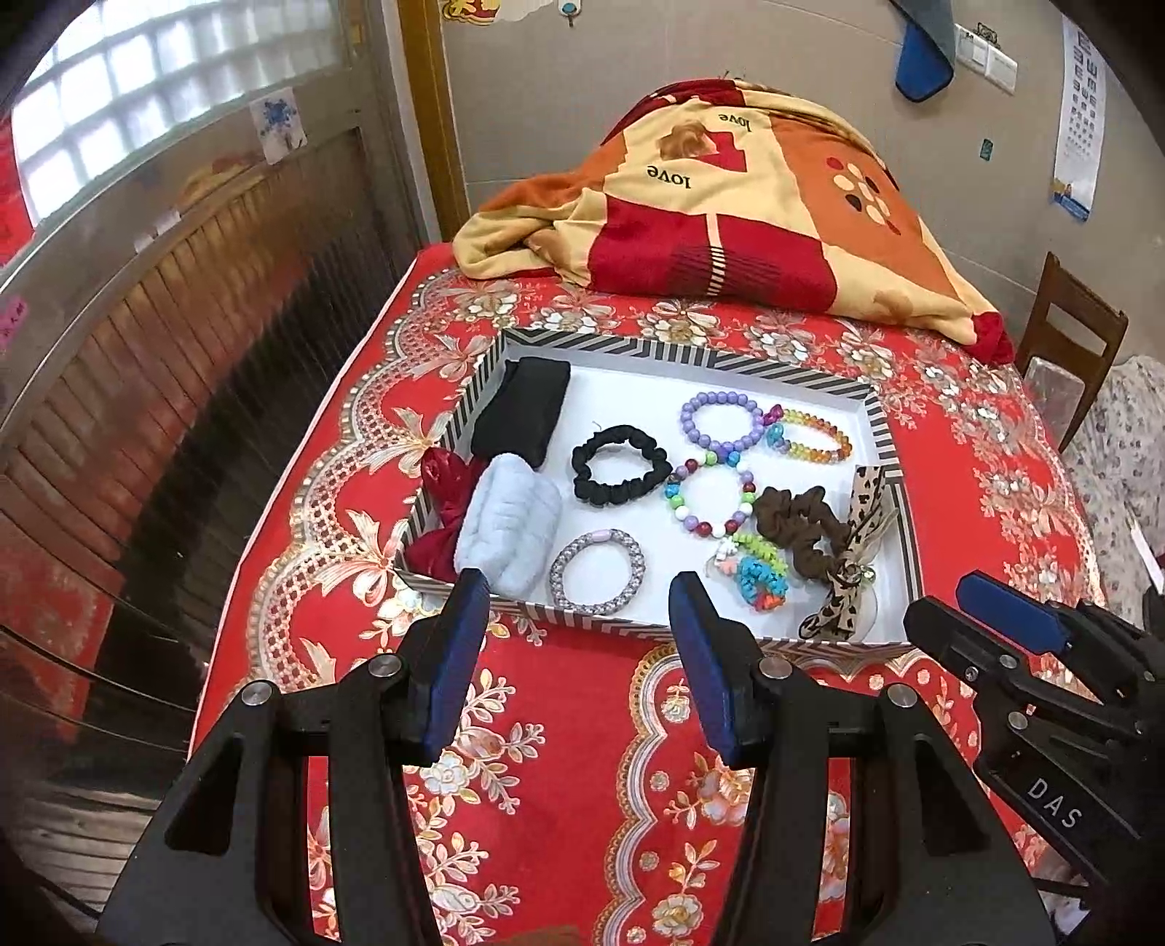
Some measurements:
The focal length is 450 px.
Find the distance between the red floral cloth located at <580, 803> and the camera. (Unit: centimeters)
19.8 centimeters.
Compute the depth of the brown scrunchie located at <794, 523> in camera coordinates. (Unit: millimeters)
Depth: 272 millimeters.
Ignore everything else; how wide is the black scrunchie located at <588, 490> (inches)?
2.6 inches, roughly.
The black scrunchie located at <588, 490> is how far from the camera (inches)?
The depth is 11.7 inches.
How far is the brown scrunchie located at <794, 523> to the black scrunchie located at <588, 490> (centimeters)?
I'd say 14.0 centimeters.
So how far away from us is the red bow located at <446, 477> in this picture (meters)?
It's 0.274 meters away.
